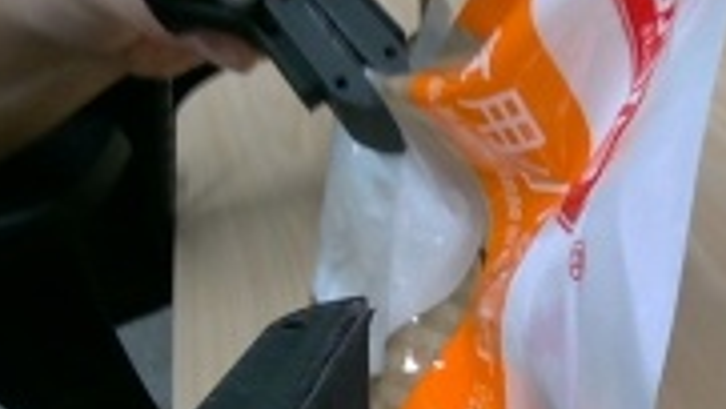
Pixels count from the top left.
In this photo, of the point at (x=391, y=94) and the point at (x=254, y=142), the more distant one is the point at (x=254, y=142).
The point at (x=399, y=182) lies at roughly 20 centimetres from the camera.
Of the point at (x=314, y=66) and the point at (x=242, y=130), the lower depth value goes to the point at (x=314, y=66).
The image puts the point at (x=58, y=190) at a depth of 43 centimetres.
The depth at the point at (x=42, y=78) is 38 centimetres.
